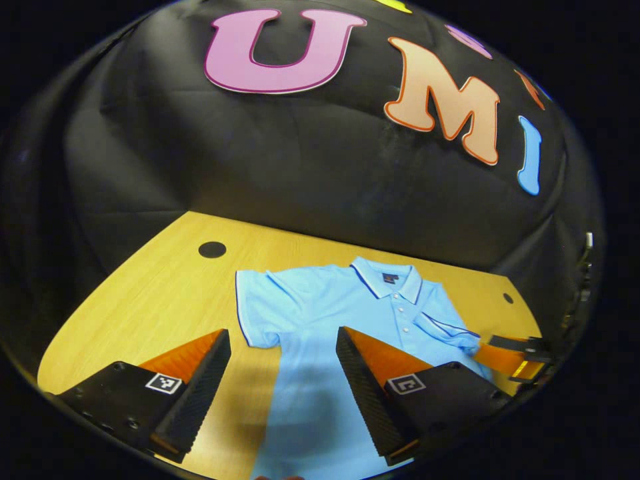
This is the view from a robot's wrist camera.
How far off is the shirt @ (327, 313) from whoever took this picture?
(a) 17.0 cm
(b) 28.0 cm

(b) 28.0 cm

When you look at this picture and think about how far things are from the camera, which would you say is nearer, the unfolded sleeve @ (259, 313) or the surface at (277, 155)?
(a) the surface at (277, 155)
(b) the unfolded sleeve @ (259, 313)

(b) the unfolded sleeve @ (259, 313)

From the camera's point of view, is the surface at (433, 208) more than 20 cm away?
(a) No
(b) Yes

(b) Yes

